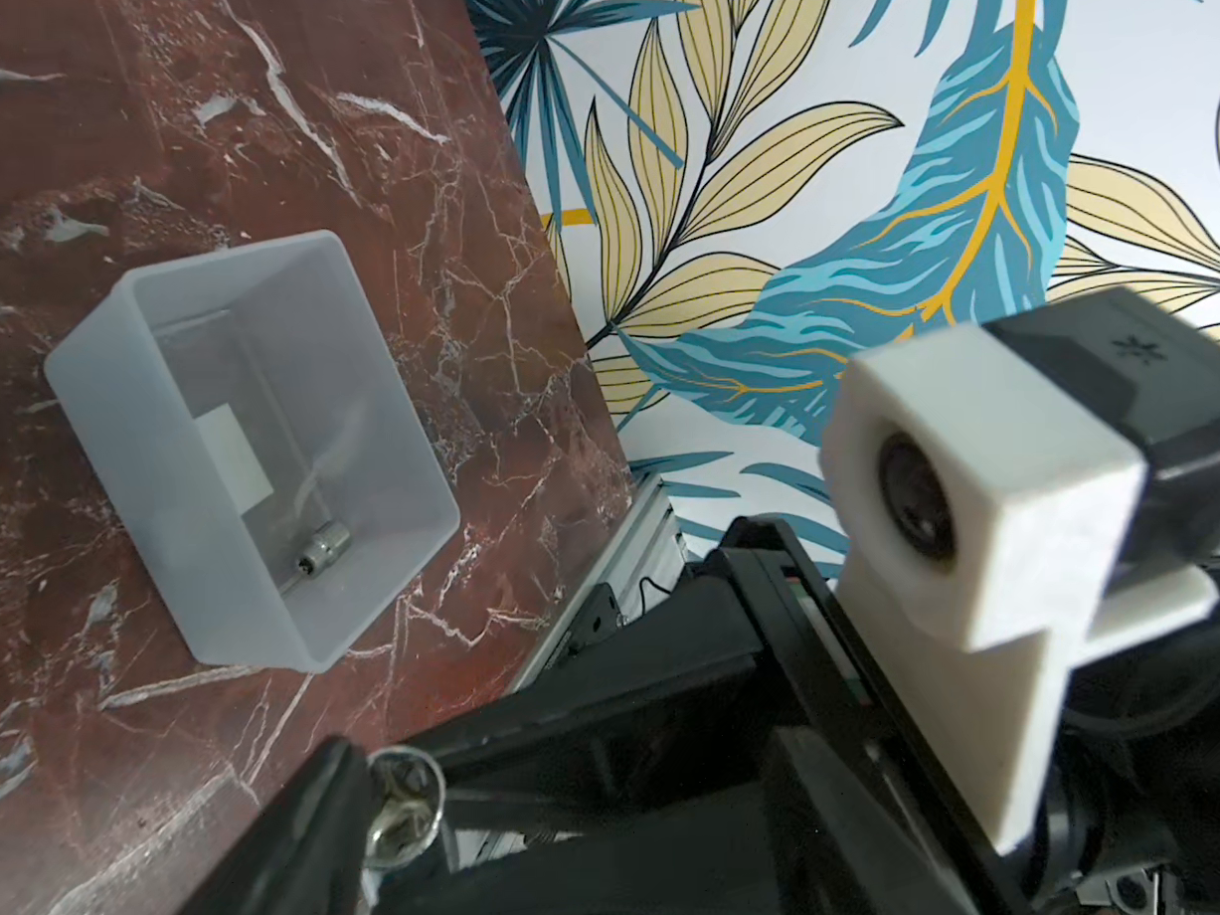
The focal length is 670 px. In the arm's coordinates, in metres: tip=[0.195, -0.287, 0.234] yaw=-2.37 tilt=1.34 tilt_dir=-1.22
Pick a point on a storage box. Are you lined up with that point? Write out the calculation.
Storage box: pixel (226, 380)
Where the gripper would land, going straight down: (402, 775)
Gap right in the picture ~ 0.049 m, after correcting for the viewing angle (in raw pixels, the point is left of the landing spot)
Gap up in the picture ~ 0.171 m
Picture right, in the arm's axes = (cos(yaw), sin(yaw)) = (cos(-2.37), sin(-2.37)) = (-0.717, -0.697)
Picture up, in the arm's axes = (-sin(yaw), cos(yaw)) = (0.697, -0.717)
Move = gap right * picture right + gap up * picture up = 0.049 * (-0.717, -0.697) + 0.171 * (0.697, -0.717) = (0.084, -0.157) m
Target = tip + move = (0.195, -0.287) + (0.084, -0.157) = (0.279, -0.444) m
Length of the move = sqrt(0.084**2 + (-0.157)**2) = 0.178 m
Lined up (within 0.02 m)? 0.178 >= 0.02, so no
